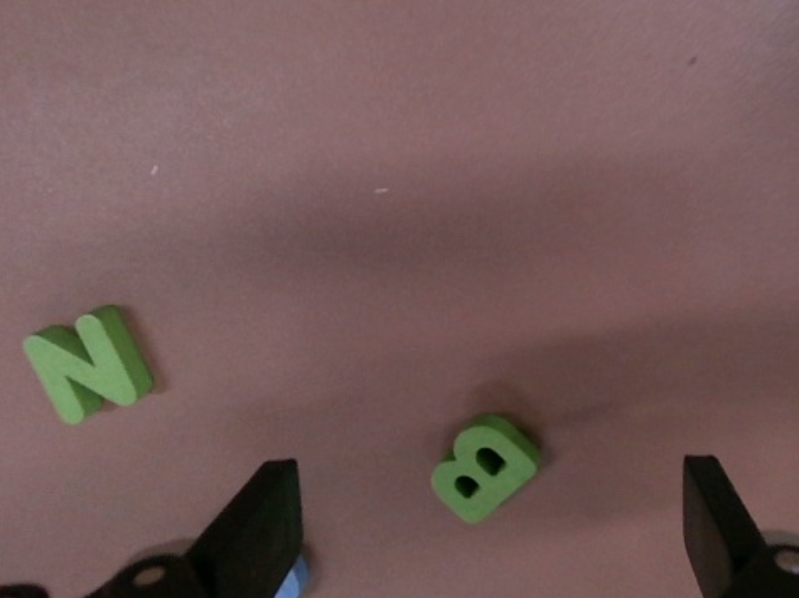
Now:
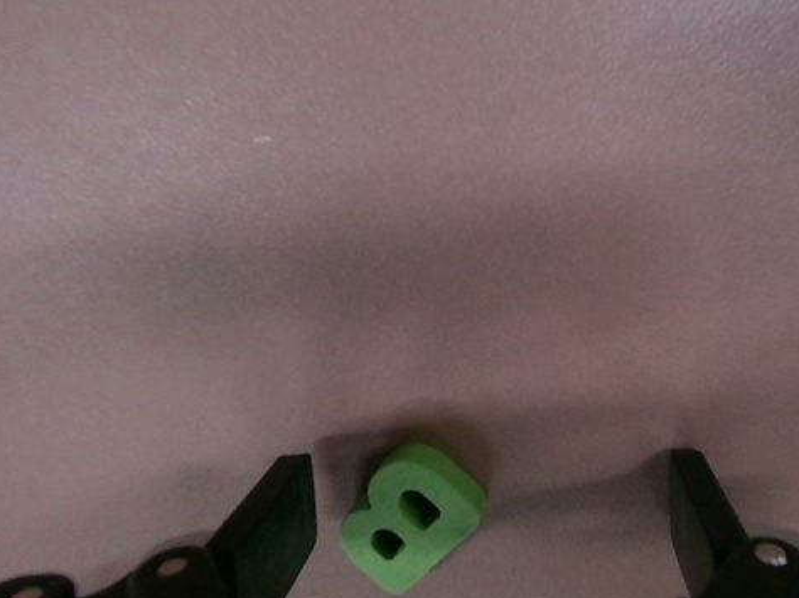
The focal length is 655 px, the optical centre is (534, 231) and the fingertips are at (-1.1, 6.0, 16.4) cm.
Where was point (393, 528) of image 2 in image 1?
[471, 475]
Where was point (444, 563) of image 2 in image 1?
[509, 500]
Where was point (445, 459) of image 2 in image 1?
[510, 426]
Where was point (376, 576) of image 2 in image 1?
[458, 510]
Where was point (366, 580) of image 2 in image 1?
[451, 513]
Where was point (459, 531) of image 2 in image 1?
[520, 477]
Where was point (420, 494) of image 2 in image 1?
[492, 450]
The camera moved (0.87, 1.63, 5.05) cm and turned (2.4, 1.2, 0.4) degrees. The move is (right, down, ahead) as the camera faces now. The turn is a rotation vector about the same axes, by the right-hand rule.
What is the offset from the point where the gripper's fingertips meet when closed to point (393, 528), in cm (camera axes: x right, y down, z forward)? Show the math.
In image 1: (471, 475)
Lens distortion: small
Without the rotation = (471, 475) rotated by (-2.4, -1.2, -0.4) degrees = (458, 508)
Disparity in x = 458 - 393 = 65 px
Pixels from centre = 458 - 534 = -76 px
Depth = (focal length · move right - pixels from centre · move ahead) / disparity = (655 · 0.87 - (-76) · 5.05) / 65 = (569.85 - (-383.8)) / 65 = 953.65 / 65 = 14.7 cm
Right of the camera = (x - centre x) · depth / focal length = (393 - 534) · 14.7 / 655 = -3.2 cm
Down from the camera = (y - centre y) · depth / focal length = (528 - 231) · 14.7 / 655 = 6.7 cm
Offset = (right, down, depth) - fingertips = (-3.2, 6.7, 14.7) - (-1.1, 6.0, 16.4) = (-2.1, 0.7, -1.7) cm
Would the fingertips close on that exact spot? maybe
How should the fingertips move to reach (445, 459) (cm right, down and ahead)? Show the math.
In image 1: (510, 426)
Lens distortion: small
Without the rotation = (510, 426) rotated by (-2.4, -1.2, -0.4) degrees = (497, 457)
Disparity in x = 497 - 445 = 52 px
Pixels from centre = 497 - 534 = -37 px
Depth = (focal length · move right - pixels from centre · move ahead) / disparity = (655 · 0.87 - (-37) · 5.05) / 52 = (569.85 - (-186.85)) / 52 = 756.7 / 52 = 14.6 cm
Right of the camera = (x - centre x) · depth / focal length = (445 - 534) · 14.6 / 655 = -2.0 cm
Down from the camera = (y - centre y) · depth / focal length = (459 - 231) · 14.6 / 655 = 5.1 cm
Offset = (right, down, depth) - fingertips = (-2.0, 5.1, 14.6) - (-1.1, 6.0, 16.4) = (-0.9, -0.9, -1.8) cm
Would the fingertips close on that exact spot? maybe
